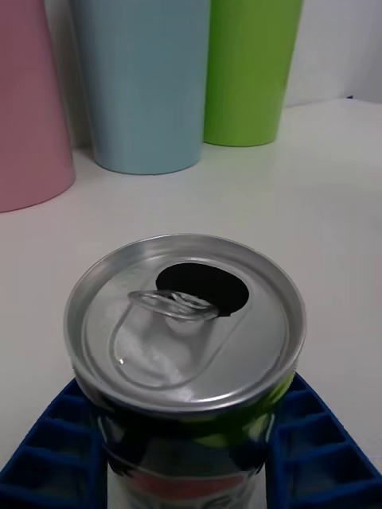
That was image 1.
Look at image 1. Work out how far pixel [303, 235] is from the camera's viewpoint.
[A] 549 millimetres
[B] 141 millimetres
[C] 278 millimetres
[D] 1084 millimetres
C
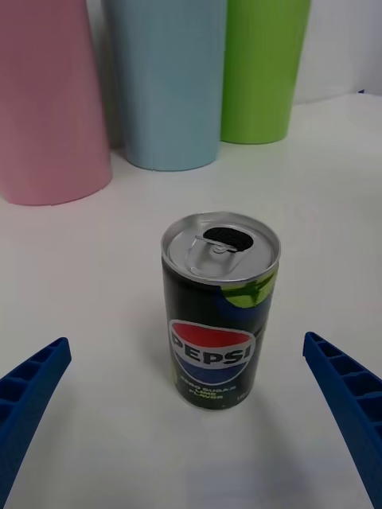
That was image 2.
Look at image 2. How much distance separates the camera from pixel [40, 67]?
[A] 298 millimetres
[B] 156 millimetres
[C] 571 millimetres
A
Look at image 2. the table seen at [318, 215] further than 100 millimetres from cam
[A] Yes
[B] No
A
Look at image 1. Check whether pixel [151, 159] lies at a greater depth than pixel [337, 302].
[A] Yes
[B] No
A
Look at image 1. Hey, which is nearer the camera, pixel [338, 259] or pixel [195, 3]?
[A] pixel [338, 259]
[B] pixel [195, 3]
A
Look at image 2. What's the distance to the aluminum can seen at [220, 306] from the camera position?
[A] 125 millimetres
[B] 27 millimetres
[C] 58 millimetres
A
